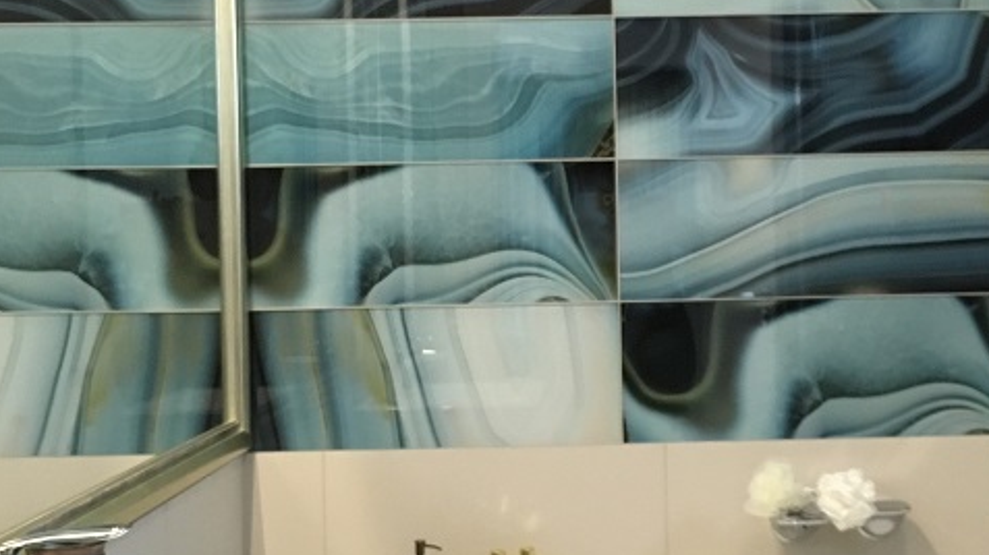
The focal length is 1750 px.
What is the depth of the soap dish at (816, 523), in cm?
303.5
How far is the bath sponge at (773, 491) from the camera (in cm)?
303.5
